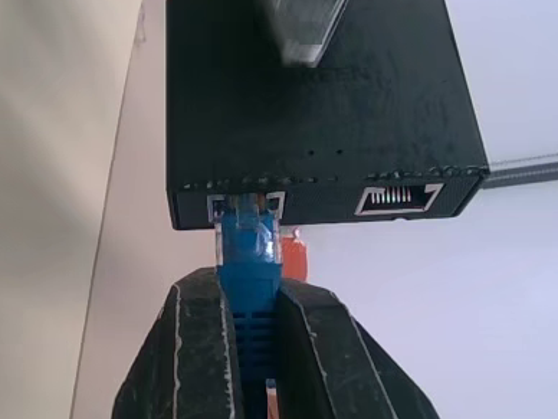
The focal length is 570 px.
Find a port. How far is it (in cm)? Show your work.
Location: (413, 199)
Edges: (359, 202), (437, 198)
Apparent size = √((437 − 359)² + (202 − 198)²) = 78 px
Real size ≈ 1.4 cm
Distance = focal length × real size ÷ apparent size = 570 × 1.4 ÷ 78 = 10.2 cm
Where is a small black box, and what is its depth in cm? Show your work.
Location: (366, 136)
Edges: (168, 113), (469, 98)
Apparent size = √((469 − 168)² + (113 − 98)²) = 301 px
Real size ≈ 5.6 cm
Distance = focal length × real size ÷ apparent size = 570 × 5.6 ÷ 301 = 10.6 cm
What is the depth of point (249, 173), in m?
0.098
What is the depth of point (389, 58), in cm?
10.9
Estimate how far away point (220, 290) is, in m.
0.087
